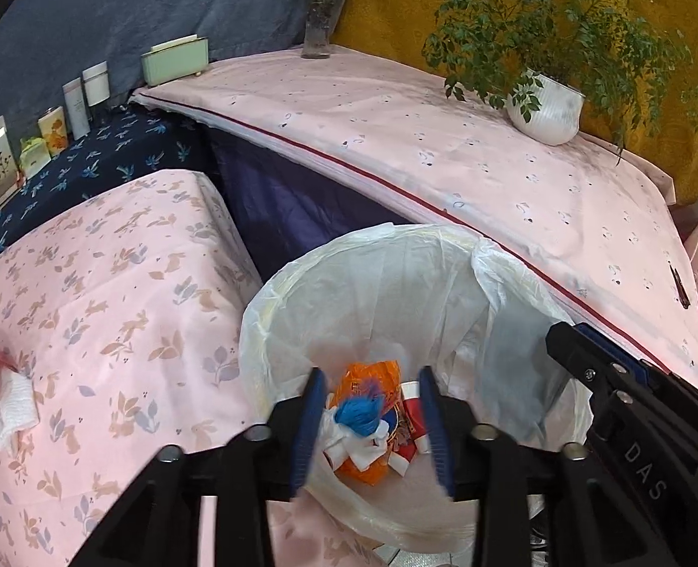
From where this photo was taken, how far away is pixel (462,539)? roughly 0.113 meters
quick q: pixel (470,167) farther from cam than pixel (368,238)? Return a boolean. true
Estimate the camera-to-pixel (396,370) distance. roughly 0.349 meters
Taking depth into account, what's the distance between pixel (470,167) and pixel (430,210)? roughly 0.109 meters
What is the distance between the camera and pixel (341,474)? roughly 0.301 meters
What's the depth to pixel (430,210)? roughly 0.290 meters
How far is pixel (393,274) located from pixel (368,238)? roughly 0.060 meters
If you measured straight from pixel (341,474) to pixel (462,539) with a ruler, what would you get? roughly 0.216 meters
